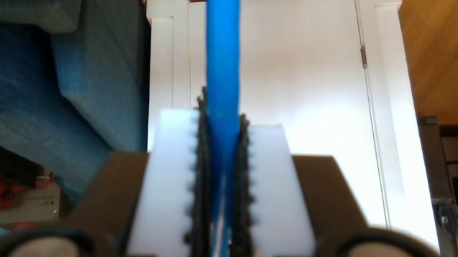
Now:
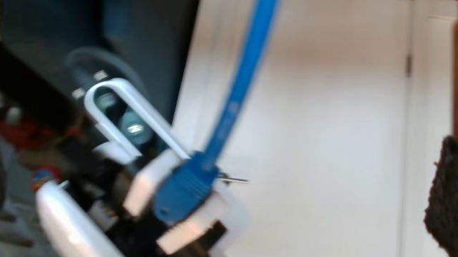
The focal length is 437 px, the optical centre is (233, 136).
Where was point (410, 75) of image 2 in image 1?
[366, 65]
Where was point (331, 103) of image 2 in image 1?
[298, 107]
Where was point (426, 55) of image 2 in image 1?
[379, 44]
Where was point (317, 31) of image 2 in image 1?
[271, 40]
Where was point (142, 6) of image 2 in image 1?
[94, 56]
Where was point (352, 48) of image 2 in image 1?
[308, 50]
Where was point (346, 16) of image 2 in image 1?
[295, 20]
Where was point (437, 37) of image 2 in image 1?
[386, 24]
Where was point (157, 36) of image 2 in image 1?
[115, 80]
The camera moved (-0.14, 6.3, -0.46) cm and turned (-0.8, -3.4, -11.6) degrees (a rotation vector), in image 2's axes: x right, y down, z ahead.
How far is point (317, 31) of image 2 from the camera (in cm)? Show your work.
In image 1: (271, 40)
Lens distortion: small
Corrected for the turn = (271, 40) rotated by (0.8, 3.4, 11.6) degrees = (317, 45)
Parallax in y = 45 - 31 = 14 px
Pixels from centre = 45 - 136 = -91 px
Depth = (focal length × move down - pixels from centre × move ahead) / parallax = (437 × 6.3 - (-91) × (-0.46)) / 14 = (2753.1 - 41.86) / 14 = 2711.24 / 14 = 193.7 cm
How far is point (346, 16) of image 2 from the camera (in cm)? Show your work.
In image 1: (295, 20)
Lens distortion: small
Corrected for the turn = (295, 20) rotated by (0.8, 3.4, 11.6) degrees = (345, 30)
Parallax in y = 30 - 16 = 14 px
Pixels from centre = 30 - 136 = -106 px
Depth = (focal length × move down - pixels from centre × move ahead) / parallax = (437 × 6.3 - (-106) × (-0.46)) / 14 = (2753.1 - 48.76) / 14 = 2704.34 / 14 = 193.2 cm
